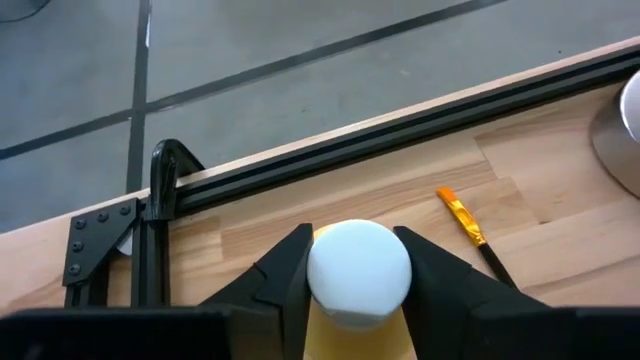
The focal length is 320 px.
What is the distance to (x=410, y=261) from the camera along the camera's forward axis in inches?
3.37

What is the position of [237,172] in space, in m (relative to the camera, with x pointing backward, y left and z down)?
(-0.289, 0.076, -0.010)

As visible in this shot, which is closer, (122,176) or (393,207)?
(393,207)

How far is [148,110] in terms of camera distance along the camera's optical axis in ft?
5.295

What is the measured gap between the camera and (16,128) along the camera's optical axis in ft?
5.683

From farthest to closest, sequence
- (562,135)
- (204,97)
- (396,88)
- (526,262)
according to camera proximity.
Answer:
(204,97) > (396,88) > (562,135) > (526,262)

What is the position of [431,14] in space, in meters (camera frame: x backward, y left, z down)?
(-1.549, -0.524, -0.814)

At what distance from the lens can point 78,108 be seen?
5.638 feet

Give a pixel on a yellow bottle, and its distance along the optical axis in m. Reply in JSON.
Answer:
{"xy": [357, 322], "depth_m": 0.084}

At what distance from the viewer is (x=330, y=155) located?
0.913 ft

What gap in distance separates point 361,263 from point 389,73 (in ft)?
4.813

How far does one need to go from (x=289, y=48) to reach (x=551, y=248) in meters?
1.603

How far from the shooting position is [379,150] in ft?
0.931

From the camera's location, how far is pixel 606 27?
4.392ft

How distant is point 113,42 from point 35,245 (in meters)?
2.107

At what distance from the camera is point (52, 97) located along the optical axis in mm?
1796

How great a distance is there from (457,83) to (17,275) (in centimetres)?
143.7
